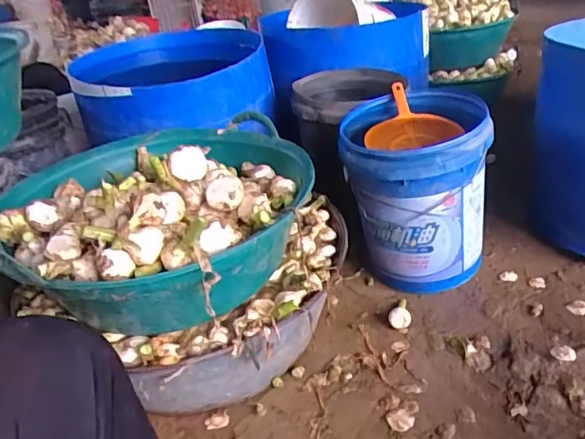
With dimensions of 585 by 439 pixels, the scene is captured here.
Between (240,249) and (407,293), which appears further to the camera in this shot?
(407,293)

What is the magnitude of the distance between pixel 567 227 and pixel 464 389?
59.3 centimetres

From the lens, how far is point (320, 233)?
1.066 m

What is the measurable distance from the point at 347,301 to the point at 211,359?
0.508m

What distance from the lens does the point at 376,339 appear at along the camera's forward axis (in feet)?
3.477

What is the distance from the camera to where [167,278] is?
69.9 cm

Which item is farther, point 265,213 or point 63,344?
point 265,213

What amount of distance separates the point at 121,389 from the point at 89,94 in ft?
3.374

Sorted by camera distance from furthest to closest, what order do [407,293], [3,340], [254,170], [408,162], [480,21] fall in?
1. [480,21]
2. [407,293]
3. [254,170]
4. [408,162]
5. [3,340]

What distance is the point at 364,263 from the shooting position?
1.276m

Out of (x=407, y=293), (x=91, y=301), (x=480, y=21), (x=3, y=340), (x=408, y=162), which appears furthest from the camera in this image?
(x=480, y=21)

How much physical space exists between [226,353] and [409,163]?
48.7 centimetres

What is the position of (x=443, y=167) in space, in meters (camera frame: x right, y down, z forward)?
(0.293, -0.100, 0.963)

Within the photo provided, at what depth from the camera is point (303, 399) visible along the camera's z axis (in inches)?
37.52

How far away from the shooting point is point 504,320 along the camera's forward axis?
104.9 cm

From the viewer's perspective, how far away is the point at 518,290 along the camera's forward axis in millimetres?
1107

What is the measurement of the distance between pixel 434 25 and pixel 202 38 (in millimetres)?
995

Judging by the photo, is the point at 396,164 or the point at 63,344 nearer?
the point at 63,344

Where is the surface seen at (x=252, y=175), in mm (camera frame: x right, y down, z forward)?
(-81, -91, 1047)

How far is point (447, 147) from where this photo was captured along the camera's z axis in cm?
95.0

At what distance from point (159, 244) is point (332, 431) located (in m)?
0.445

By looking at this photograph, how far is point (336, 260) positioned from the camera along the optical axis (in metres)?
0.987

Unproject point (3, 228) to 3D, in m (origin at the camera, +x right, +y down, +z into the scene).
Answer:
(-0.445, 0.014, 0.816)
